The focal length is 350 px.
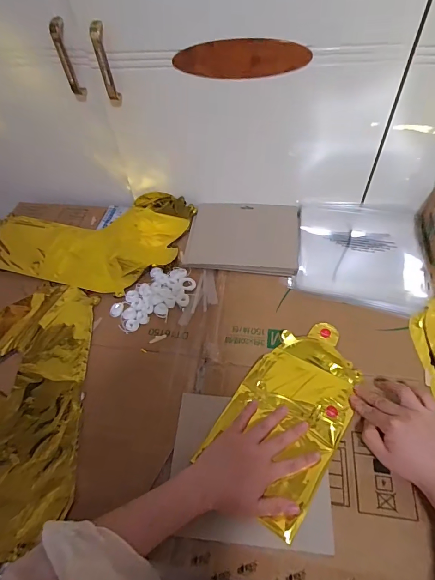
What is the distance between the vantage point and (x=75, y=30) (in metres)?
0.517

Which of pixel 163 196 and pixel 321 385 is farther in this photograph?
pixel 163 196

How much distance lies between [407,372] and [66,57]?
0.700 metres

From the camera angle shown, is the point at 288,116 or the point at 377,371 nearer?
the point at 377,371

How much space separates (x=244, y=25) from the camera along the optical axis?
568 mm

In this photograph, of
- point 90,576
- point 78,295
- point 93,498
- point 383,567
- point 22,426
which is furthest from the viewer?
point 78,295

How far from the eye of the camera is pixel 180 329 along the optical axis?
559mm

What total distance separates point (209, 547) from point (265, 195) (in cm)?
57.7

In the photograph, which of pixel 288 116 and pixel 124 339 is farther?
pixel 288 116

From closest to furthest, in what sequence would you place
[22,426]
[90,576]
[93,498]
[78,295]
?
[90,576] → [93,498] → [22,426] → [78,295]

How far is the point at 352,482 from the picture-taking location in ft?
1.391

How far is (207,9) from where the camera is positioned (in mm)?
543

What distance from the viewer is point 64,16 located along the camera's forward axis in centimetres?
50.9

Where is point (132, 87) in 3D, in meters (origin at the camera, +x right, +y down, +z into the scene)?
(-0.139, -0.334, 0.579)

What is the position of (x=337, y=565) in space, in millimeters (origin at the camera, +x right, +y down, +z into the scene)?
(130, 298, 380)

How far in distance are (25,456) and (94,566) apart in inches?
7.42

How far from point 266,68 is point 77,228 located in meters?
0.454

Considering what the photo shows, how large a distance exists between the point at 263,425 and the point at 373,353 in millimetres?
200

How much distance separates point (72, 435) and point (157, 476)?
0.130 m

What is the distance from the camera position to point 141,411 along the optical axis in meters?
0.484

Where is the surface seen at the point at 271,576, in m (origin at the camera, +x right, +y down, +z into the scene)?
(0.058, 0.309, 0.379)

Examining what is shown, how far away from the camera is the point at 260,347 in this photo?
53.4 centimetres

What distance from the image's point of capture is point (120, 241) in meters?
0.677
